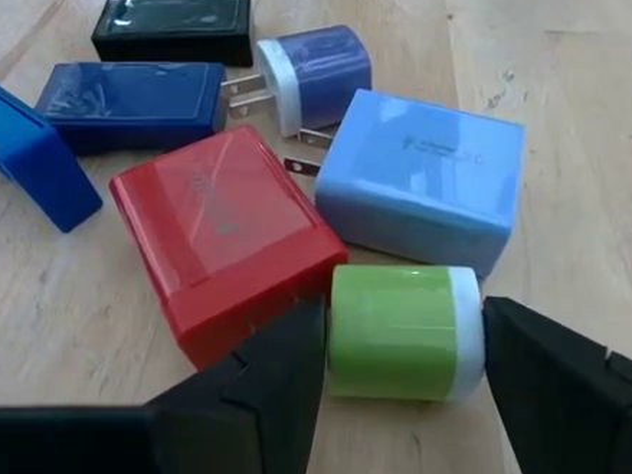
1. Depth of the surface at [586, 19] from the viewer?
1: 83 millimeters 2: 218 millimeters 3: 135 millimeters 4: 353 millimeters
2
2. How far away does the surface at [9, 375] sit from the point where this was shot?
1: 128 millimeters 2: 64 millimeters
1
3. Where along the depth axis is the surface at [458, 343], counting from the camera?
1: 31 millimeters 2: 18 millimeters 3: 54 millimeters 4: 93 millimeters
4
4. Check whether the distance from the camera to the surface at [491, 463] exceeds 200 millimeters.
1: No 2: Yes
1
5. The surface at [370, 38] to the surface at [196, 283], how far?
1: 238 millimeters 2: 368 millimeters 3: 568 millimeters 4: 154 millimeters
4
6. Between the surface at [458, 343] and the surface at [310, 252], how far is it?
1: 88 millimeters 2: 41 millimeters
2
